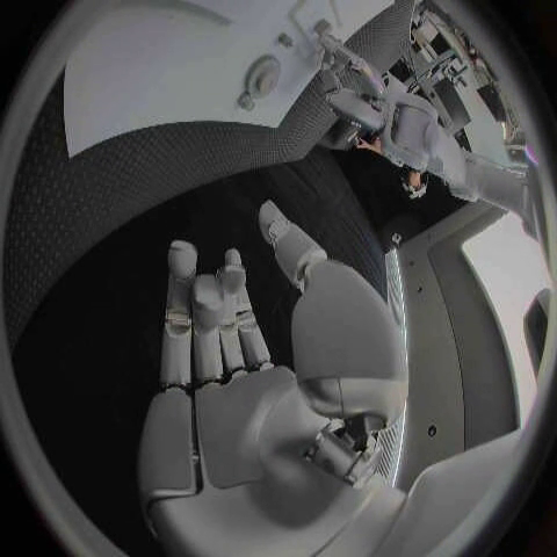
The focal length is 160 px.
### How far from the camera would you say the spot at pixel (151, 202) is? I need it in centimeters.
20.5 centimeters

### How far from the camera would you say the spot at pixel (259, 136) is? I need it in centimeters.
30.8 centimeters

### How far from the camera would you say the spot at pixel (244, 127) is? I need it in centimeters.
24.5 centimeters

### How far from the camera would you say the spot at pixel (286, 107) is? I need it in centimeters.
26.8 centimeters

### How far from the camera would you say the spot at pixel (331, 136) is? I need it in centimeters.
119.4 centimeters

### How far from the camera would you say the spot at pixel (397, 222) is? I need it in centimeters.
316.1 centimeters

### What is the depth value of the spot at pixel (262, 102)? I need it in centimeters.
21.5 centimeters

### Please estimate how far the spot at pixel (262, 102) lies from the spot at pixel (244, 127). I need it in centimeters.
5.2 centimeters

